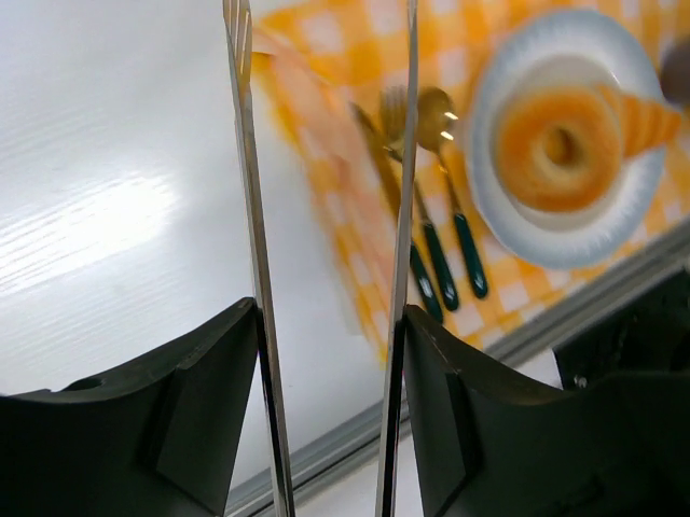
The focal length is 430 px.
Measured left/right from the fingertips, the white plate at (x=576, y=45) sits 192 mm right.
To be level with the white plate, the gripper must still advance 272 mm.
